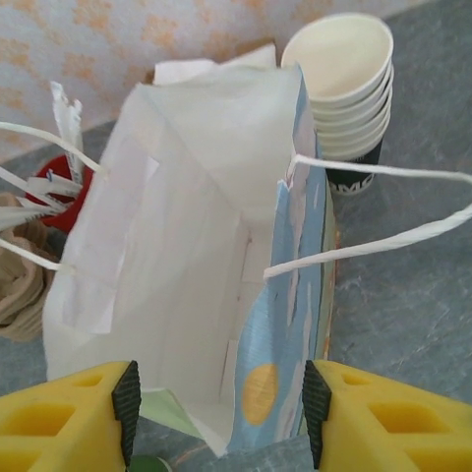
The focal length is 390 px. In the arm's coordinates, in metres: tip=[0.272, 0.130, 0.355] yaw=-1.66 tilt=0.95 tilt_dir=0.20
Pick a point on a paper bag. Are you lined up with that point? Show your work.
Paper bag: at (186, 226)
Going straight down, the gripper lands at: (350, 403)
Gap right in the picture ≈ -0.106 m
Gap up in the picture ≈ 0.144 m
Picture right, in the arm's axes = (cos(yaw), sin(yaw)) = (cos(-1.66), sin(-1.66)) = (-0.089, -0.996)
Picture up, in the arm's axes = (-sin(yaw), cos(yaw)) = (0.996, -0.089)
Move = gap right × picture right + gap up × picture up = -0.106 × (-0.089, -0.996) + 0.144 × (0.996, -0.089) = (0.153, 0.093) m
Target = tip + move = (0.272, 0.130) + (0.153, 0.093) = (0.425, 0.223) m
Length of the move = √(0.153² + 0.093²) = 0.179 m
Lined up (within 0.02 m)? 0.179 ≥ 0.02, so no
